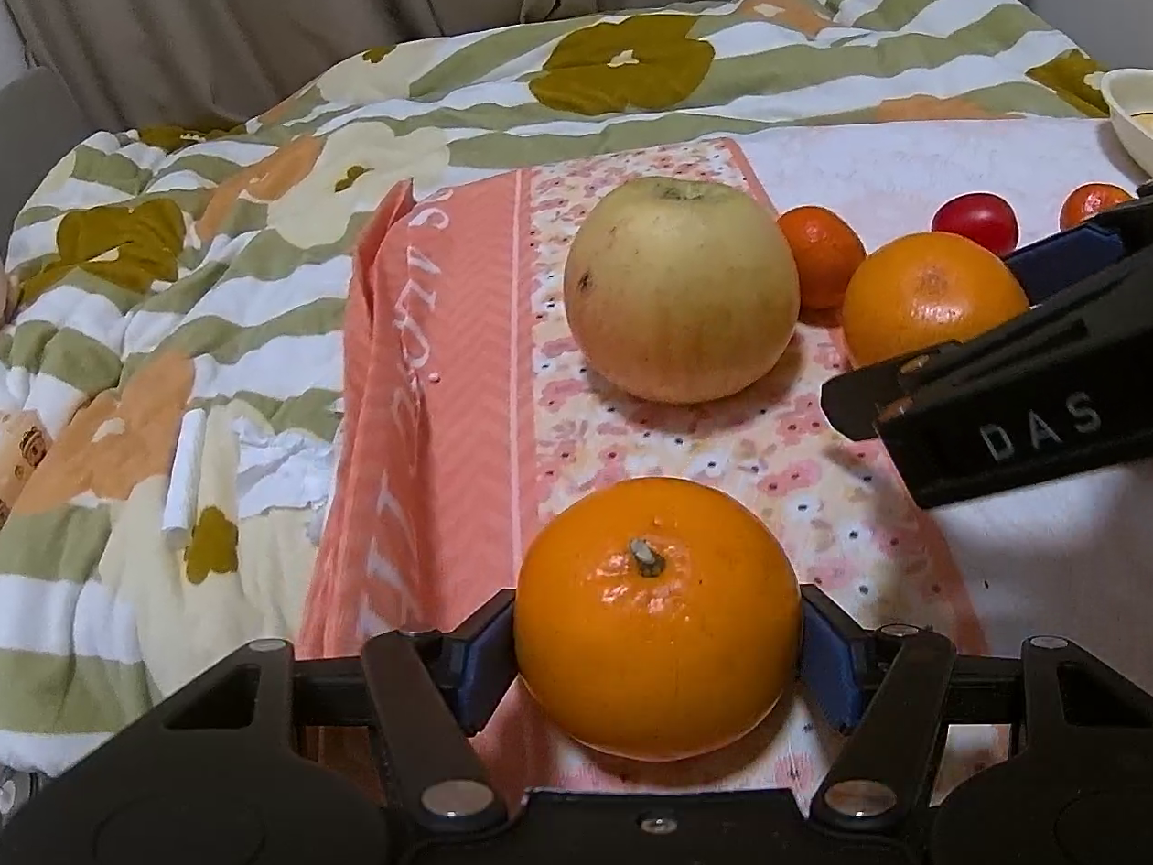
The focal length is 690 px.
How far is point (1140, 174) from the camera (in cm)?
29.0
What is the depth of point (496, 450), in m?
0.215
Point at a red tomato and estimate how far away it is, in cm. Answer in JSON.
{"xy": [982, 218], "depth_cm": 23.4}
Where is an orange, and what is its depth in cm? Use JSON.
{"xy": [657, 619], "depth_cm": 11.7}
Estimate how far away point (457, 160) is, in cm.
73.2
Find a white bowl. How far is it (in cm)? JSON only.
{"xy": [1135, 90], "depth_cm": 32.0}
